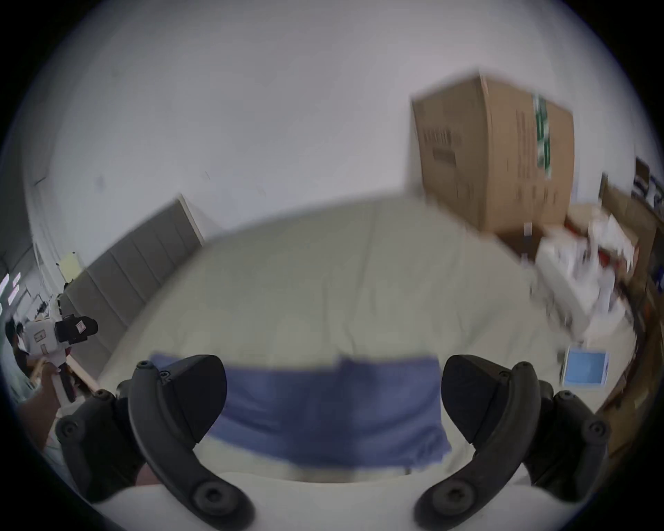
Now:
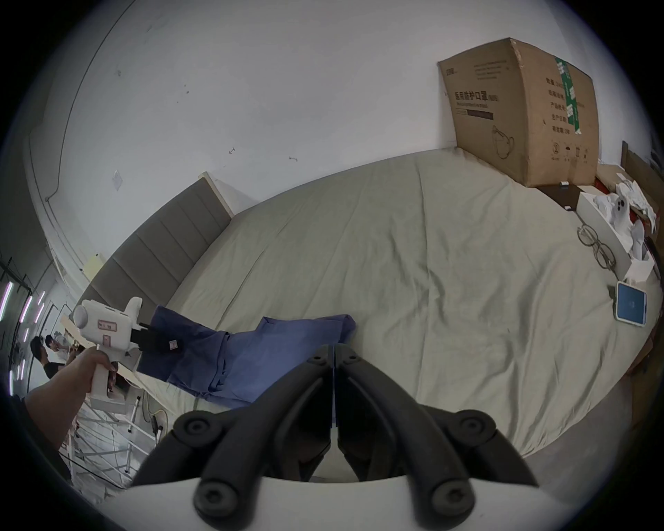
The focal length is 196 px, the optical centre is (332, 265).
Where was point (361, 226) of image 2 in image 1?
[304, 277]
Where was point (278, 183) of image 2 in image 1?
[246, 213]
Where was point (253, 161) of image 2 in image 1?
[224, 190]
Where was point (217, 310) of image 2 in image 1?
[173, 341]
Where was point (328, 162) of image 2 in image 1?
[294, 198]
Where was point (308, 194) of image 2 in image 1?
[270, 231]
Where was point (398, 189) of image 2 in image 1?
[349, 238]
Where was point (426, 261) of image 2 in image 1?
[350, 323]
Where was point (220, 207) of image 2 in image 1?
[190, 230]
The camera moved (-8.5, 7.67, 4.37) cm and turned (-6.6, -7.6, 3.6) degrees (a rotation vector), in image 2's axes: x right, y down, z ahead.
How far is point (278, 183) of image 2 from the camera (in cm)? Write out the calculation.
In image 1: (246, 213)
Lens distortion: too large to triangulate
Estimated depth ≈ 111.2 cm
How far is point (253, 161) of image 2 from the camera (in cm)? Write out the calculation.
In image 1: (224, 190)
Lens distortion: too large to triangulate
Estimated depth ≈ 102.1 cm
